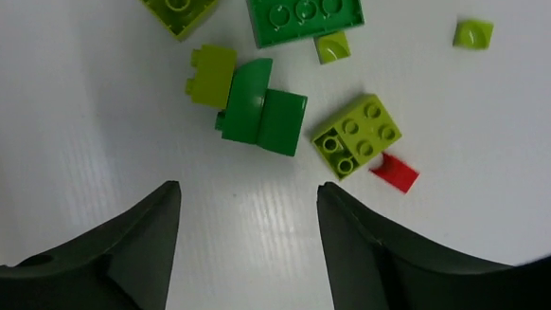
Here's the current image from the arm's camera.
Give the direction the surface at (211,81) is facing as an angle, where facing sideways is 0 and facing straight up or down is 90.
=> about 88 degrees
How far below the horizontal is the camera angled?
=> about 77 degrees
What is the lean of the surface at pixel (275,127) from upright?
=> about 56 degrees
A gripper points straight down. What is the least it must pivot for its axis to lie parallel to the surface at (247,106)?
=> about 86 degrees
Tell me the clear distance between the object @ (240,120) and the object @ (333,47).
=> about 3.5 cm
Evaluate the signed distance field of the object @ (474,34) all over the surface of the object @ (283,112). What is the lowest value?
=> about 11.3 cm
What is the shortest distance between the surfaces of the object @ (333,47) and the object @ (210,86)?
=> about 5.2 cm
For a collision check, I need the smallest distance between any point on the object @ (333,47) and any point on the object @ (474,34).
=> about 7.2 cm
